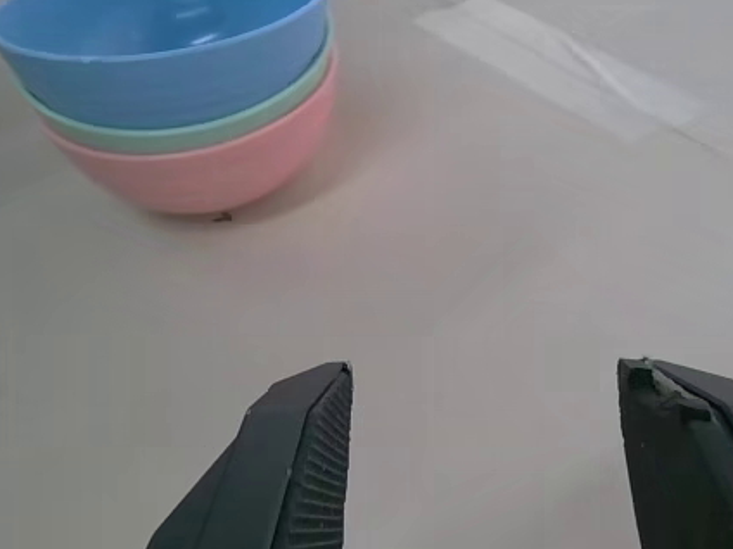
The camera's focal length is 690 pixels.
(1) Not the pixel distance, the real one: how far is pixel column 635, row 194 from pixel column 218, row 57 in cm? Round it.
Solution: 19 cm
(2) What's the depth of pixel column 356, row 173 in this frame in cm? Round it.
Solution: 34 cm
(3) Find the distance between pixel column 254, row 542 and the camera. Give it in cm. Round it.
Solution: 6 cm
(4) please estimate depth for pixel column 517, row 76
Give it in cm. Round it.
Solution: 38 cm
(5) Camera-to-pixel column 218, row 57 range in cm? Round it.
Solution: 25 cm
